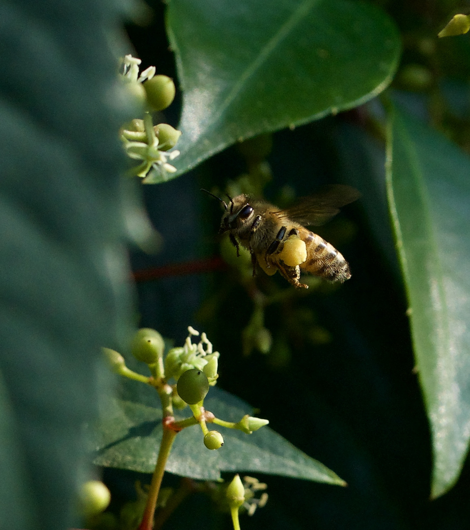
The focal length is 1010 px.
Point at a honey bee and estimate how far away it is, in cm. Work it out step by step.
Pixel: (289, 234)
Opposite edges: (221, 224), (348, 264)
Size in the image = sqrt((348 - 221)^2 + (264 - 224)^2) = 133 px
Physical size ≈ 1.3 cm
Depth = focal length * physical size / size in the image = 1010 * 1.3 / 133 = 9.9 cm
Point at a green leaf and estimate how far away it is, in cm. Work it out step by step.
Pixel: (188, 449)
Opposite edges: (97, 430), (343, 481)
Size in the image = sqrt((343 - 97)^2 + (481 - 430)^2) = 251 px
Physical size ≈ 2.2 cm
Depth = focal length * physical size / size in the image = 1010 * 2.2 / 251 = 8.9 cm
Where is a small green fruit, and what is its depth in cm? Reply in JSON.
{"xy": [147, 345], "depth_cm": 8.6}
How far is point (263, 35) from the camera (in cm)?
10.4
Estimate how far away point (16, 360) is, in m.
0.059
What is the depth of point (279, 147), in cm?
13.4
